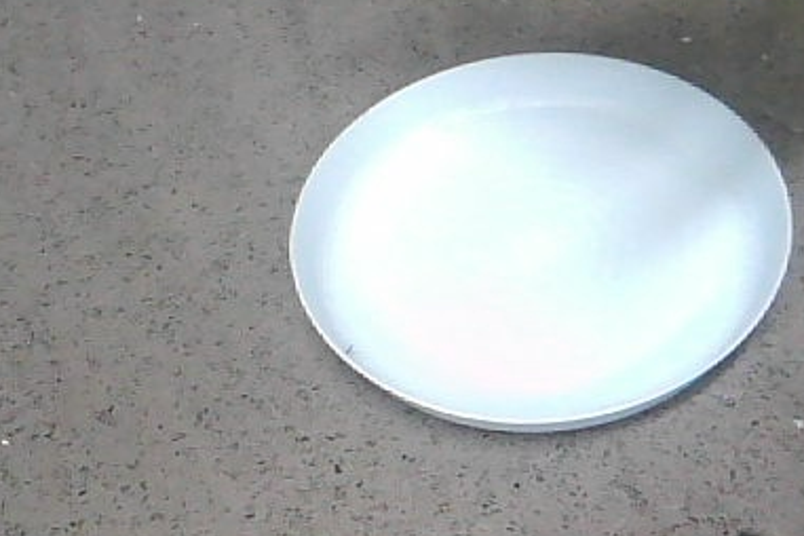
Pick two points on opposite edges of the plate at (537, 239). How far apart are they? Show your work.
True size ≈ 18.3 cm
Edges: (290, 242), (790, 242)
Size in the image = 790 − 290 = 500 px
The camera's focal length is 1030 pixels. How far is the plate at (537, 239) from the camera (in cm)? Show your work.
Distance from the camera = focal length × true size ÷ size in the image = 1030 × 18.3 ÷ 500 = 37.7 cm
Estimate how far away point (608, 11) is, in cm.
48.1
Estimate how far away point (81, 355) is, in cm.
39.3
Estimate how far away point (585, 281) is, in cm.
38.5
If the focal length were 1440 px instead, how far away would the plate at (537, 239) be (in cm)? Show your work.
Distance from the camera = focal length × true size ÷ size in the image = 1440 × 18.3 ÷ 500 = 52.7 cm
